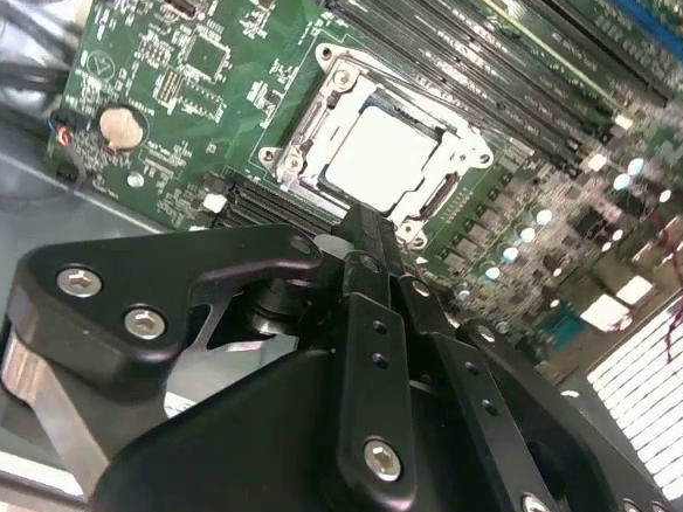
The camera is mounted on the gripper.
Measured from the camera, the farther of the spot at pixel (291,366) and the spot at pixel (208,112) is the spot at pixel (208,112).
The spot at pixel (354,309) sits deeper in the scene than the spot at pixel (97,269), by 21 millimeters.
The scene depth at the spot at pixel (350,174) is 233 millimeters.
In camera coordinates, the spot at pixel (639,482) has a depth of 86 millimeters.
